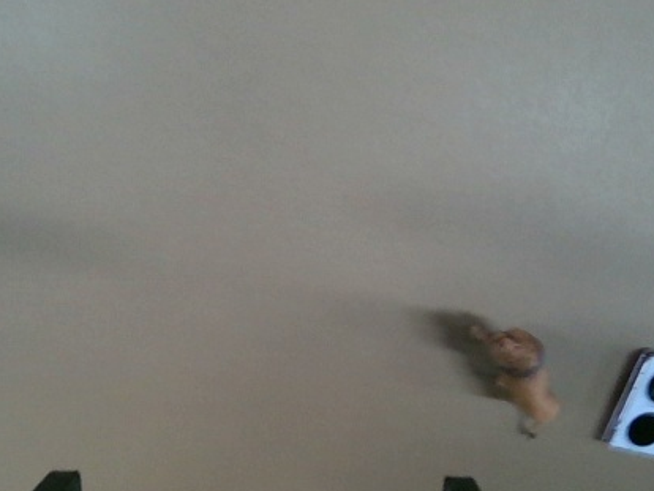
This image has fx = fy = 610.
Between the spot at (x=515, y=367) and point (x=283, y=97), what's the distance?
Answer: about 9.6 in
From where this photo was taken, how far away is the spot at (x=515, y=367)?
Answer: about 16.7 in
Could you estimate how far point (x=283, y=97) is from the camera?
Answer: about 16.6 in
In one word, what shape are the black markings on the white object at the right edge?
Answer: Round
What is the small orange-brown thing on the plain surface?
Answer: It looks like a small toy animal figure.
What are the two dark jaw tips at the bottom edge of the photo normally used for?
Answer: Gripping objects
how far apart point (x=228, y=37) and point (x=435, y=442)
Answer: about 13.7 in
